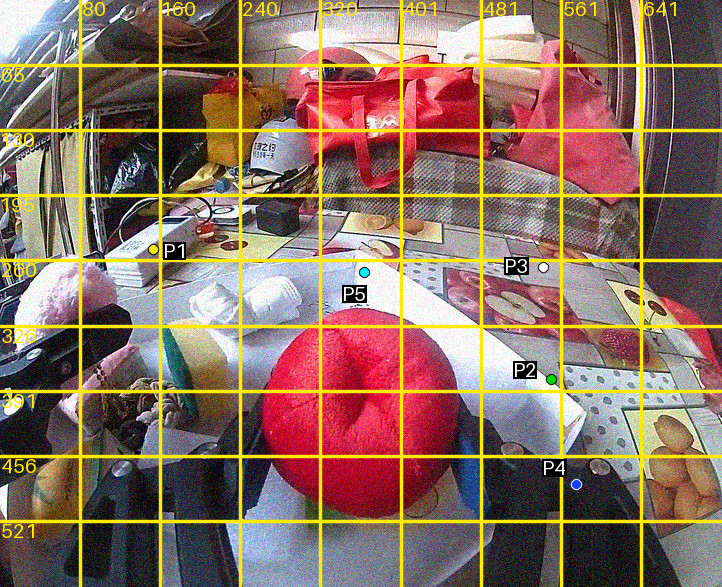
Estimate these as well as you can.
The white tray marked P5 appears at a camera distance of 11.7 in.
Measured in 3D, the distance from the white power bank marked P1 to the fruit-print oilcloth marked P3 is 20.4 in.
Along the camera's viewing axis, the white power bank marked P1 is 12.8 in out.
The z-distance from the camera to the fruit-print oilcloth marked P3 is 15.8 in.
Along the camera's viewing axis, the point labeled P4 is 2.3 in out.
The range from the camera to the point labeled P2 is 8.6 in.
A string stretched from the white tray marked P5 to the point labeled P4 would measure 10.0 in.
